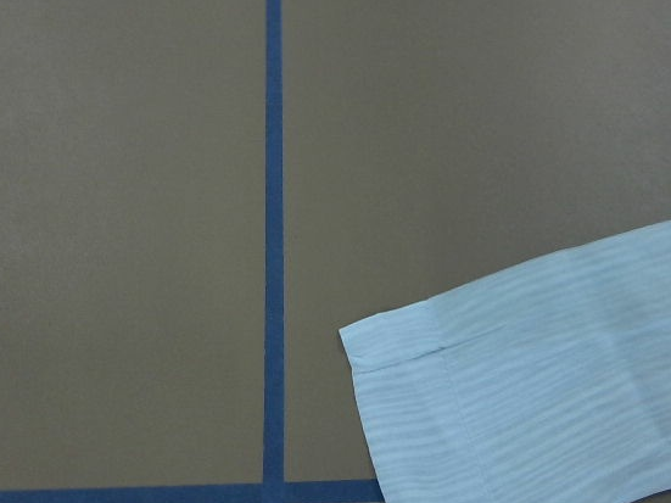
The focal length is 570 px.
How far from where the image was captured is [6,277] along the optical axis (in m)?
0.30

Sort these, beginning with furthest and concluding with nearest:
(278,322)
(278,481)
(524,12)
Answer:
(524,12), (278,322), (278,481)

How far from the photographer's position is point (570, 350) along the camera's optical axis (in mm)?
286

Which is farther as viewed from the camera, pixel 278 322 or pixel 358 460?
pixel 278 322

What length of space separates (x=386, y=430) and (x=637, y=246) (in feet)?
0.55

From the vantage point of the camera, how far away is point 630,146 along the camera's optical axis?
325 mm

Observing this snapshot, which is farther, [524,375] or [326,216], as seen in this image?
[326,216]

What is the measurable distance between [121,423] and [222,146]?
0.518 ft

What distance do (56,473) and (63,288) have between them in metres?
0.09

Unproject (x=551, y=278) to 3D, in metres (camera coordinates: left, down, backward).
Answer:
(-0.114, 0.014, -0.299)

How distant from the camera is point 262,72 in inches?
13.57

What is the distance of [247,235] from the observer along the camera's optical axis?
0.31 m

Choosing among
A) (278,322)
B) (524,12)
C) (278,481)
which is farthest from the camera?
(524,12)

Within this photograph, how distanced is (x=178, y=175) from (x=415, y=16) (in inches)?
7.06

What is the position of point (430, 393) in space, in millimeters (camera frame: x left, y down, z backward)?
(-47, 70, -280)

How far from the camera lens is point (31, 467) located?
273 millimetres

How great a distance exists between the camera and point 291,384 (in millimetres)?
284

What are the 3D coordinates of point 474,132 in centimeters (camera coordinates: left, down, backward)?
(-8.1, -7.0, -33.0)

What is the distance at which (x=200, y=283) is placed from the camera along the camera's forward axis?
30.2cm

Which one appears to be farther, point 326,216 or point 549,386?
point 326,216

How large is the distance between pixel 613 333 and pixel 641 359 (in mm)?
18

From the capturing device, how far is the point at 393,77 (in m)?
0.34

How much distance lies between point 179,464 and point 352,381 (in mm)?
92
